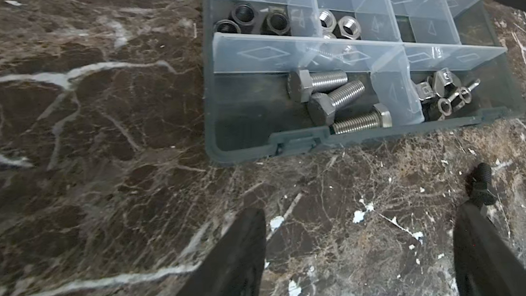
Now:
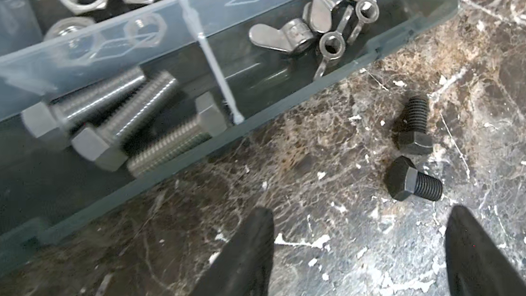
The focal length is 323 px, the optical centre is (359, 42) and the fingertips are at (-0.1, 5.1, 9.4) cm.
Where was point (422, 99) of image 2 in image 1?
[488, 166]
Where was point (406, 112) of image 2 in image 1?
[475, 172]
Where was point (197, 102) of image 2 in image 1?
[376, 106]
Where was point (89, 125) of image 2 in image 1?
[323, 93]
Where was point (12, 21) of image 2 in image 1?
[302, 21]
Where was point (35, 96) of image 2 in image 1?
[298, 65]
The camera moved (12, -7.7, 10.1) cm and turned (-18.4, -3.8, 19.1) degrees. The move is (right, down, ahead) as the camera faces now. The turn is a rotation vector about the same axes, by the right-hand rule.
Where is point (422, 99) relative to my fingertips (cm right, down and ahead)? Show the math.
Match in image 1: (488, 166)
Lens distortion: small
Corrected for the turn = (488, 166) rotated by (18.4, 3.8, -19.1) degrees = (523, 10)
Disparity in x = 523 - 422 = 101 px
Pixels from centre = 523 - 359 = 164 px
Depth = (focal length × move right - pixels from centre × move ahead) / disparity = (323 × 12 - 164 × 10.1) / 101 = (3876 - 1656.4) / 101 = 2219.6 / 101 = 22.0 cm
Right of the camera ≈ 4.3 cm
Down from the camera ≈ 3.7 cm
From the fingertips = (right, down, depth) - fingertips = (4.3, 3.7, 22.0) - (-0.1, 5.1, 9.4) = (4.4, -1.4, 12.6) cm
Between the fingers? no
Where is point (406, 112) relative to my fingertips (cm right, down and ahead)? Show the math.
Match in image 1: (475, 172)
Lens distortion: small
Corrected for the turn = (475, 172) rotated by (18.4, 3.8, -19.1) degrees = (511, 19)
Disparity in x = 511 - 406 = 105 px
Pixels from centre = 511 - 359 = 152 px
Depth = (focal length × move right - pixels from centre × move ahead) / disparity = (323 × 12 - 152 × 10.1) / 105 = (3876 - 1535.2) / 105 = 2340.8 / 105 = 22.3 cm
Right of the camera ≈ 3.3 cm
Down from the camera ≈ 4.6 cm
From the fingertips = (right, down, depth) - fingertips = (3.3, 4.6, 22.3) - (-0.1, 5.1, 9.4) = (3.4, -0.5, 12.9) cm
Between the fingers? no
